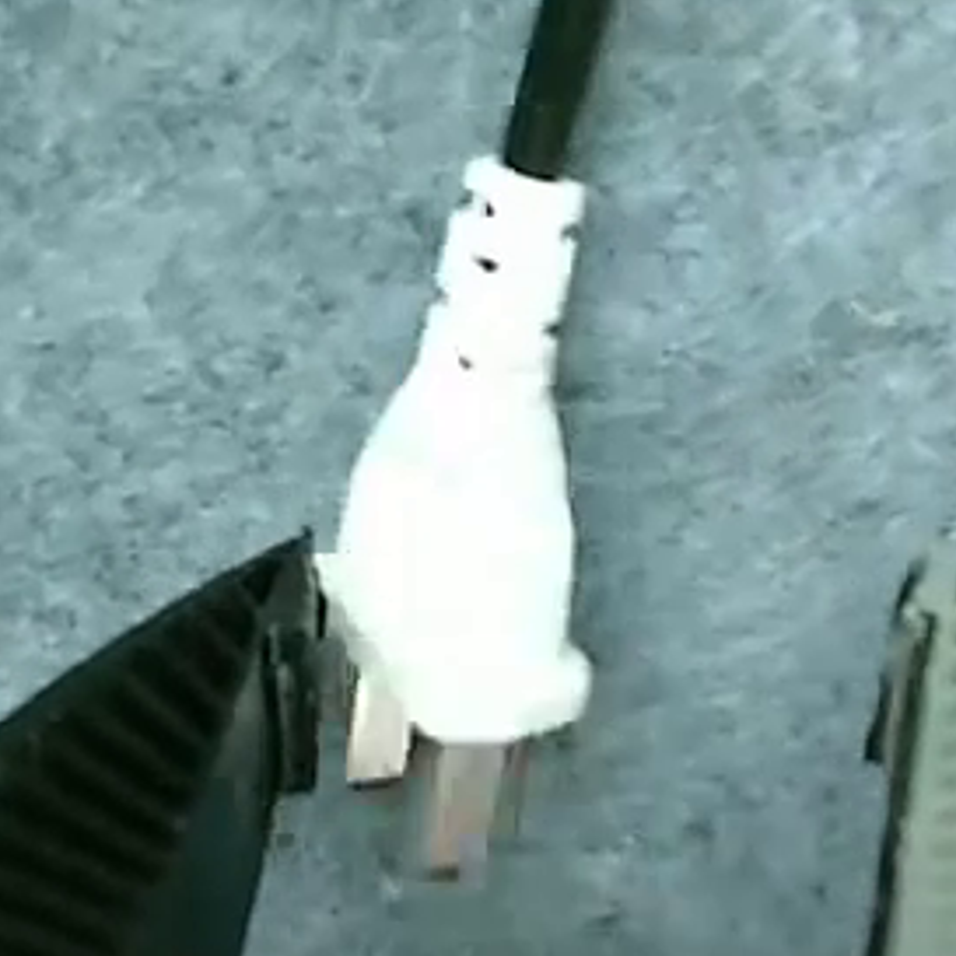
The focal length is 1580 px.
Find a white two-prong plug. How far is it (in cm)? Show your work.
Pixel: (446, 572)
Edge pixels: (450, 219), (460, 870)
Span in the image = √((460 − 450)² + (870 − 219)²) = 651 px
Real span ≈ 4.9 cm
Distance = focal length × real span ÷ span in the image = 1580 × 4.9 ÷ 651 = 11.9 cm
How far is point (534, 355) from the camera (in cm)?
11.2
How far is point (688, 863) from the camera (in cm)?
14.4
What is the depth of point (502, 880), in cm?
14.3
